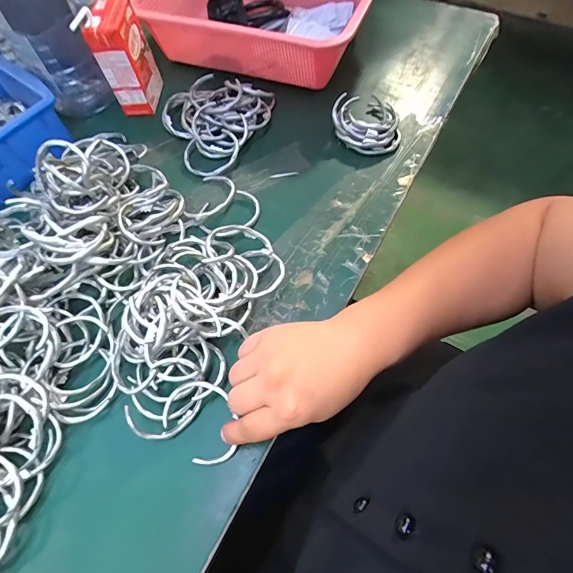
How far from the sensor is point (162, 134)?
0.473 metres

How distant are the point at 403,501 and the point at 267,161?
364mm

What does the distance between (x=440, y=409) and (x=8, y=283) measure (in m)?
0.346

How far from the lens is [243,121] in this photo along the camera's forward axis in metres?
0.439

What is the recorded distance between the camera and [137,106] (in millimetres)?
475

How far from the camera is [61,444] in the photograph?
1.013 ft

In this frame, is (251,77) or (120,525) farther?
(251,77)

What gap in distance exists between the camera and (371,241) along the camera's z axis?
386 mm

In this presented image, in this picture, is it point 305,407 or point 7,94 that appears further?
point 7,94

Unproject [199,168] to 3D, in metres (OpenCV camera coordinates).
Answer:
(-0.105, -0.142, 0.455)

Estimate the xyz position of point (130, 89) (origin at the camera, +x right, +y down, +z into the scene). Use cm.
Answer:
(-18.9, -23.9, 45.7)

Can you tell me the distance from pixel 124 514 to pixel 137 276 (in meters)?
0.203

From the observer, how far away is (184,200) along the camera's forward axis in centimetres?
41.8

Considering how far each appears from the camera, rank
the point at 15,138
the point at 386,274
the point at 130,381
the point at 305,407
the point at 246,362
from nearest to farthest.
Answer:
the point at 305,407 < the point at 246,362 < the point at 130,381 < the point at 15,138 < the point at 386,274

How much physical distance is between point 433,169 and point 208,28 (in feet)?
3.494

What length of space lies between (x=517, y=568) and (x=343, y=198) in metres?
0.337

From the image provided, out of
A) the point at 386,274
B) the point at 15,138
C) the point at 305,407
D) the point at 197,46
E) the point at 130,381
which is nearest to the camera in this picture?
the point at 305,407

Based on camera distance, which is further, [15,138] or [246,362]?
[15,138]

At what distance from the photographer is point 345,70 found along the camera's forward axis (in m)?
0.503

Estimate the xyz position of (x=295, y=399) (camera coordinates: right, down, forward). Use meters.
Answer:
(0.006, 0.074, 0.248)

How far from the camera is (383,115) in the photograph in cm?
45.0

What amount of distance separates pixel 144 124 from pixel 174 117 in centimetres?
4.5

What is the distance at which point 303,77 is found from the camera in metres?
0.464
